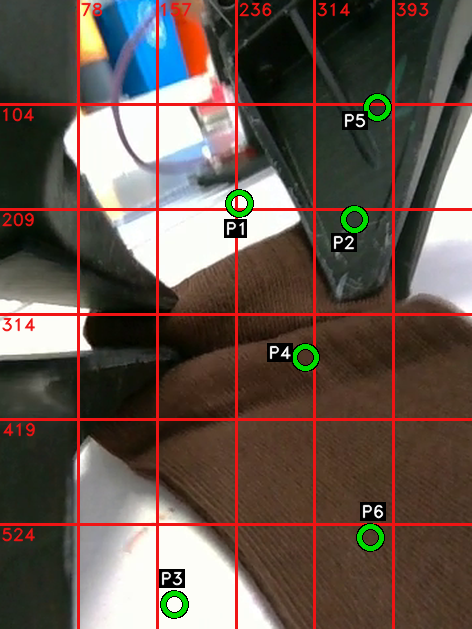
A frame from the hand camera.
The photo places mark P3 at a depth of 8.5 cm.
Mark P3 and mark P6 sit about 3.6 cm from each other.
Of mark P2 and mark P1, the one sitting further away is mark P1.
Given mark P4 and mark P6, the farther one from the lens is mark P4.
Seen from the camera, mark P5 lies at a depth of 14.3 cm.
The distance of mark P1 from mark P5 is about 24.2 cm.
